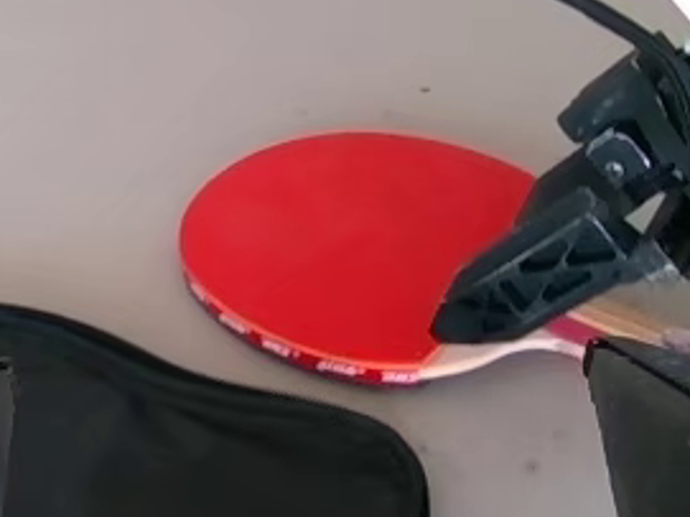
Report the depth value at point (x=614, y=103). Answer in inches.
Estimated at 12.5 inches.
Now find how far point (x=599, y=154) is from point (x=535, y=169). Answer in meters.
~0.168 meters
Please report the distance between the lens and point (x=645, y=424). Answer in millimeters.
Somewhere near 113 millimeters.
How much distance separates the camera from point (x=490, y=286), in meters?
About 0.337 meters from the camera.
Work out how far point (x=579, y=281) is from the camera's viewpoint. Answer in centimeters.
That's 32.5 centimeters.
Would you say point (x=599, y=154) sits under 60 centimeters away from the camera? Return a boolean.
True
